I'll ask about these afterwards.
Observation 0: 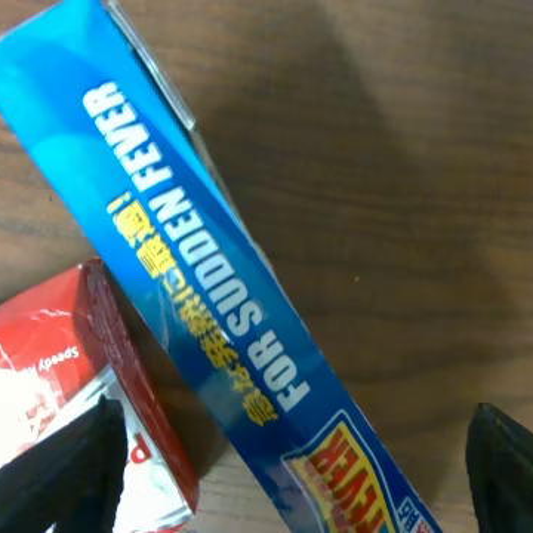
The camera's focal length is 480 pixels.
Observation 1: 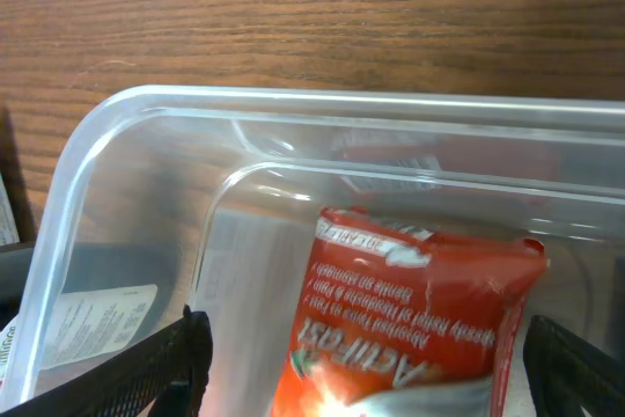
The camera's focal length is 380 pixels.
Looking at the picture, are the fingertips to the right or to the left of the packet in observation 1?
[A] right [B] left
B
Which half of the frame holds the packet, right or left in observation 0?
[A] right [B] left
B
